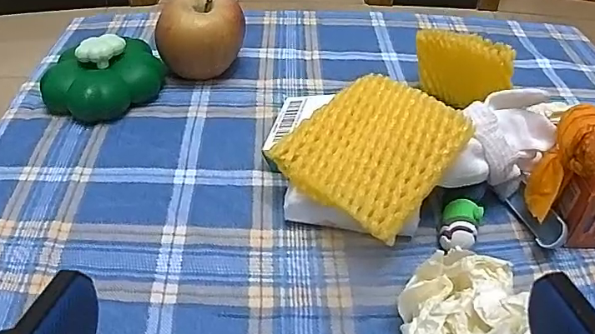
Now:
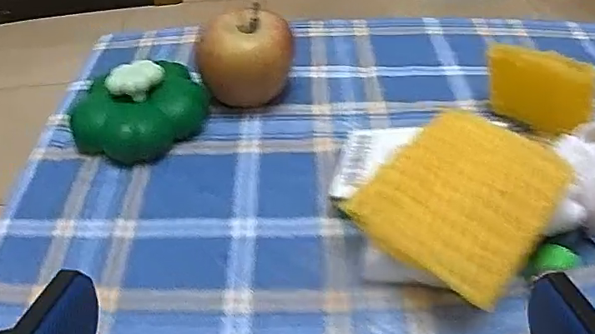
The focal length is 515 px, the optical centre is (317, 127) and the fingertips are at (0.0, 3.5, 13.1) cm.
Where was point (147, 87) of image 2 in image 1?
[110, 55]
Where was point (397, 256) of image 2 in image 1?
[314, 196]
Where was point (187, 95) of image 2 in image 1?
[145, 64]
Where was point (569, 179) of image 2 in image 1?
[472, 135]
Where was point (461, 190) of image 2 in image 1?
[372, 141]
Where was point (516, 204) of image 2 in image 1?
[421, 154]
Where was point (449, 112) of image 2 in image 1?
[369, 77]
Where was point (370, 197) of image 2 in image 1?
[292, 147]
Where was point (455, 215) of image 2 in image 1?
[366, 162]
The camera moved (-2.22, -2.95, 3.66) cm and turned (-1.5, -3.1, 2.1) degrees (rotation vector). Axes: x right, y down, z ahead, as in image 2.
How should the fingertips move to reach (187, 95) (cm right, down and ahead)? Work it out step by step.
Same point in image 1: (145, 64)
Lens distortion: small
With the camera's turn undone = (145, 64) rotated by (1.5, 3.1, -2.1) degrees = (173, 57)
Shift in y = 57 - 95 = -38 px
Pixels from centre = 57 - 127 = -70 px
Depth = (focal length * move down - pixels from centre * move ahead) / shift = (515 * (-2.95) - (-70) * 3.66) / (-38) = (-1519.25 - (-256.2)) / (-38) = -1263.05 / (-38) = 33.2 cm
Right of the camera ~ -8.6 cm
Down from the camera ~ -2.1 cm
Offset = (right, down, depth) - fingertips = (-8.6, -2.1, 33.2) - (0.0, 3.5, 13.1) = (-8.6, -5.6, 20.1) cm
Would closing now pinch that exact spot? no
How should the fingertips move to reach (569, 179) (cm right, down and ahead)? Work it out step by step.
Same point in image 1: (472, 135)
Lens distortion: too large to triangulate
Depth ~ 20.7 cm
Right of the camera ~ 11.2 cm
Down from the camera ~ 2.3 cm
Offset = (right, down, depth) - fingertips = (11.2, 2.3, 20.7) - (0.0, 3.5, 13.1) = (11.2, -1.2, 7.6) cm
Would closing now pinch that exact spot? no
